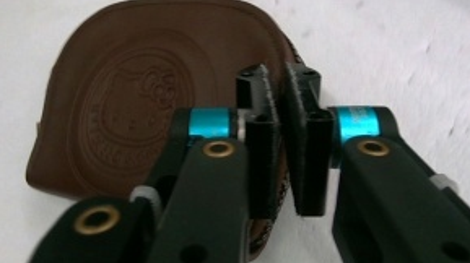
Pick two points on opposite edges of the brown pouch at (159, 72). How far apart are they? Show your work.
True span ≈ 11.9 cm
Edges: (30, 159), (256, 8)
Span in pixels = √((256 - 30)² + (159 - 8)²) = 272 px
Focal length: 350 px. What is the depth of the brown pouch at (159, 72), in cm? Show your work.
Distance from the camera = focal length × true span / span in pixels = 350 × 11.9 / 272 = 15.3 cm
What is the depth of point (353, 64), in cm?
16.0
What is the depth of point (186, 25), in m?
0.159
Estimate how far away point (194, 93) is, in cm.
14.5
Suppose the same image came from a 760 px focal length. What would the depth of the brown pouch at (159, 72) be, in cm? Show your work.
Distance from the camera = focal length × true span / span in pixels = 760 × 11.9 / 272 = 33.2 cm
